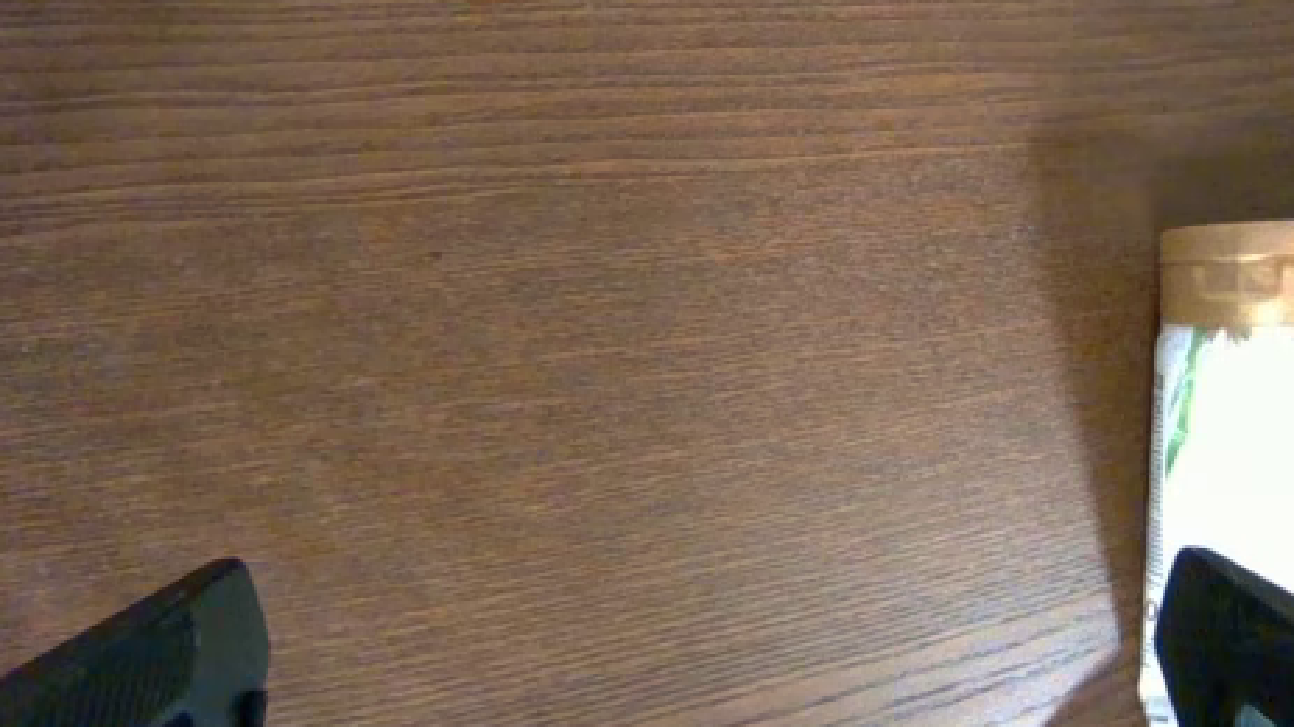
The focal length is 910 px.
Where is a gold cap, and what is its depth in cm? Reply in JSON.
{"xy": [1253, 272], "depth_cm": 23.7}
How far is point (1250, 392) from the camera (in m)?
0.23
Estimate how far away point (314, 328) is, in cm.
23.0
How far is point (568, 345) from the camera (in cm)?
24.3
